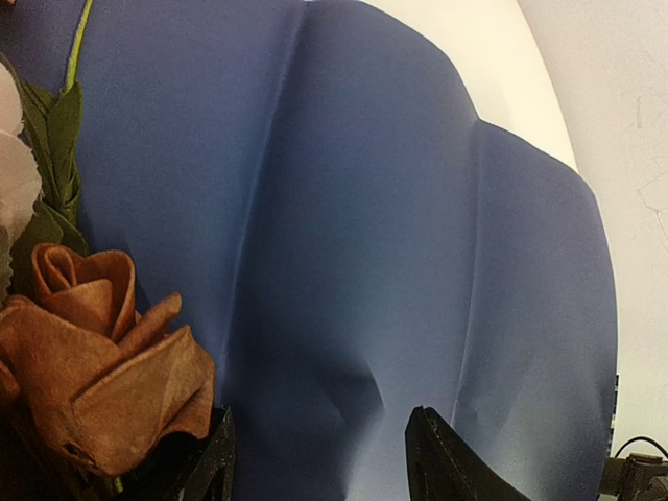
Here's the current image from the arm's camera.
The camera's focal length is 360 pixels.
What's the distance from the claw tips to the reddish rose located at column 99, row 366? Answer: 0.064 m.
